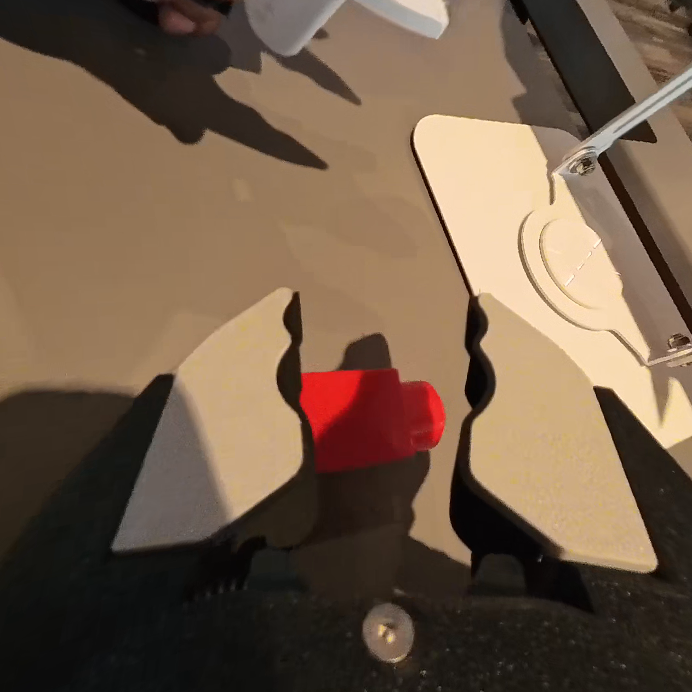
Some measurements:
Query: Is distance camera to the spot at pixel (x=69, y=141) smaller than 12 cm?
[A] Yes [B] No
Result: [B] No
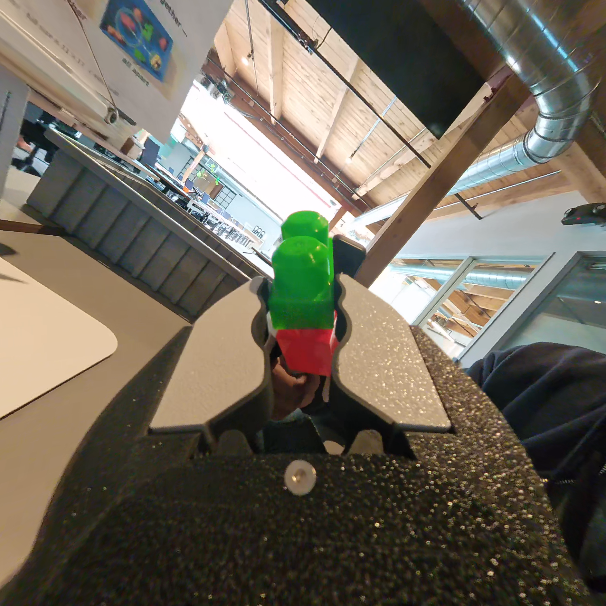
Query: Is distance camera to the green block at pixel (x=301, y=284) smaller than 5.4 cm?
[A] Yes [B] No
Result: [B] No
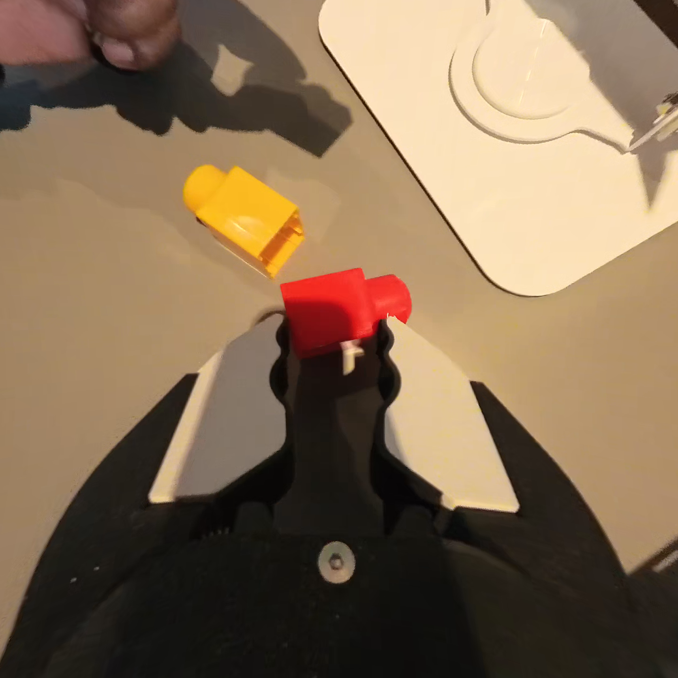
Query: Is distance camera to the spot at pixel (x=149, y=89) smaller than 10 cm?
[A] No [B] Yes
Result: [A] No
